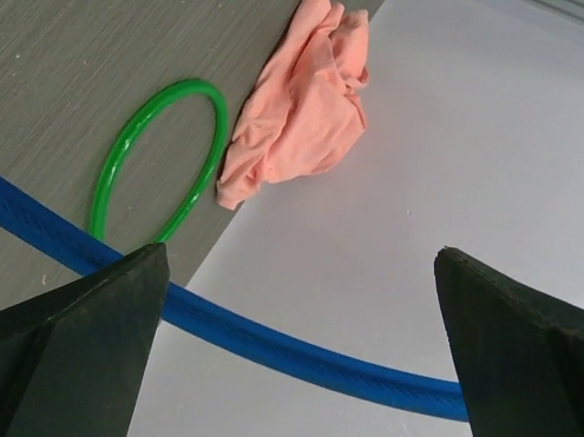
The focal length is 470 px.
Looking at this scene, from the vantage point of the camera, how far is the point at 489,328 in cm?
10.6

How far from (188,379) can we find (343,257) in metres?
0.299

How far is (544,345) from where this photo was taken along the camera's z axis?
0.081 m

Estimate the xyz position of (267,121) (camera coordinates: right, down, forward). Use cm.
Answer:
(-3.1, -12.2, 58.2)

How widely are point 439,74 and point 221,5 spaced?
1.668 feet

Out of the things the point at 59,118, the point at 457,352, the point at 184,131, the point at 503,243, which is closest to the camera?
the point at 457,352

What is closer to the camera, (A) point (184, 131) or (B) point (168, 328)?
(A) point (184, 131)

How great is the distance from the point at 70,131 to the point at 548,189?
27.50 inches

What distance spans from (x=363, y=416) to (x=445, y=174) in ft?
1.300

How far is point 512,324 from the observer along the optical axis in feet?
0.305

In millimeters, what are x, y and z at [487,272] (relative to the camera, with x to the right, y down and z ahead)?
(49, 14, 115)

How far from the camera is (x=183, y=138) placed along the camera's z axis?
0.491 metres

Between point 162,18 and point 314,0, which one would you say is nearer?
point 162,18

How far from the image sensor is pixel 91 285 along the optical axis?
0.107 meters

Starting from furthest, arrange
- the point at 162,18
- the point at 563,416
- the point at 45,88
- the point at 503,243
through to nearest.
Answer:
the point at 503,243, the point at 162,18, the point at 45,88, the point at 563,416

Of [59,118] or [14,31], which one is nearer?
[14,31]

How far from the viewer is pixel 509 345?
0.095m

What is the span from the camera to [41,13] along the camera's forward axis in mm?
279

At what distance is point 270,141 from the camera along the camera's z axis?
0.595 meters

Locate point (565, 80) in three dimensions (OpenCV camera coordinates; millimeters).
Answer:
(481, -242, 783)

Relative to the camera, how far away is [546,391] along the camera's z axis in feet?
0.265

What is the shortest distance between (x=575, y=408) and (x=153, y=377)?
28.31 inches

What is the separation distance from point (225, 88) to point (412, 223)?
1.255 feet
